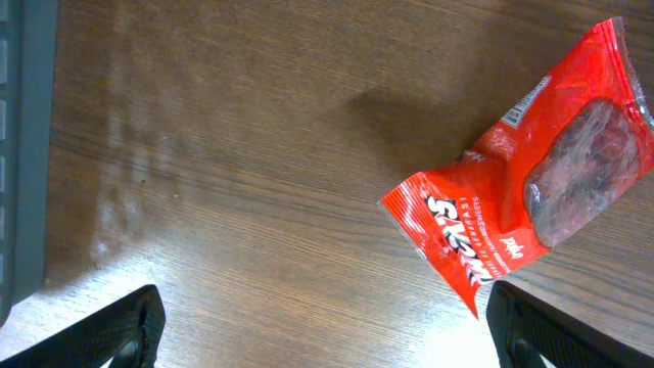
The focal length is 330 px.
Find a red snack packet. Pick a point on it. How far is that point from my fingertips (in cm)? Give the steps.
Where the fingertips would meet: at (324, 302), depth ≈ 9.5 cm
Red snack packet: at (484, 213), depth ≈ 18.1 cm
Forward = object depth - fingertip depth = 18.1 - 9.5 = 8.6 cm
Right of the fingertips ≈ 8.7 cm
Down from the fingertips ≈ -1.8 cm
Straight-line distance = sqrt(forward^2 + right^2 + down^2) = sqrt(8.6^2 + 8.7^2 + (-1.8)^2) = 12.4 cm
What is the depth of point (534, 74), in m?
0.212
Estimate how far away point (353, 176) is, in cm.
24.1
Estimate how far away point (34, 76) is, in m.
0.231
